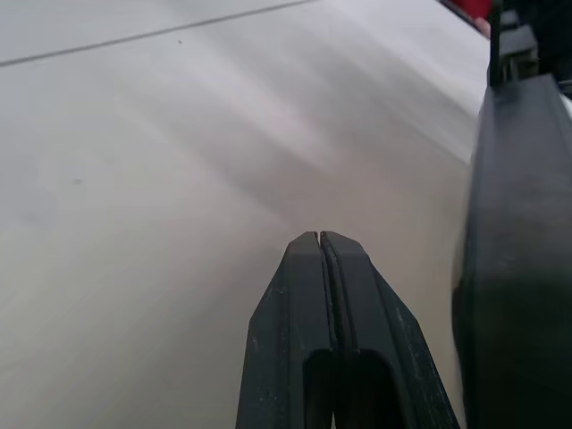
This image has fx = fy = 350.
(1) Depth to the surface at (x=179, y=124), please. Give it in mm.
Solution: 137
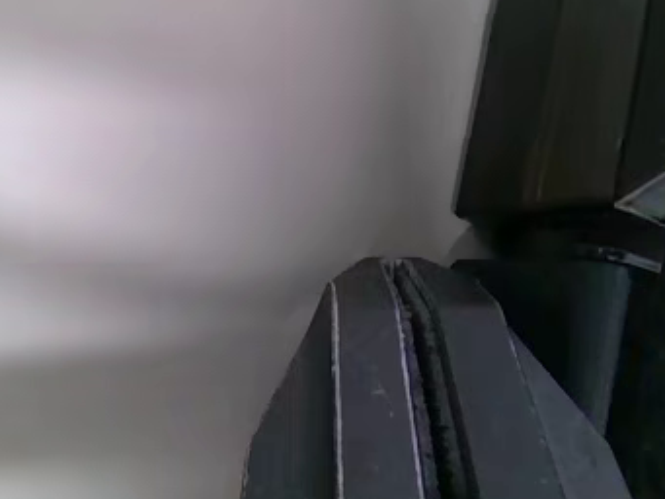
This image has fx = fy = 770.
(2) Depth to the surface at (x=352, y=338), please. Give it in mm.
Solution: 72
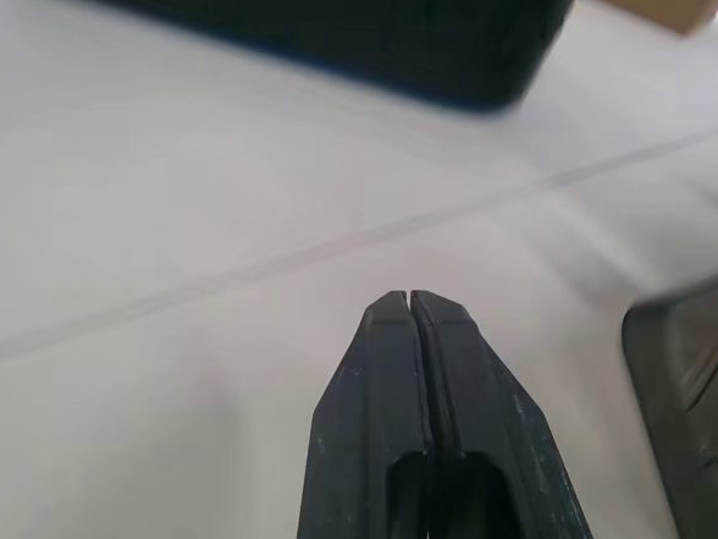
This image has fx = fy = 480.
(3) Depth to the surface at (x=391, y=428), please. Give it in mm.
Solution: 60
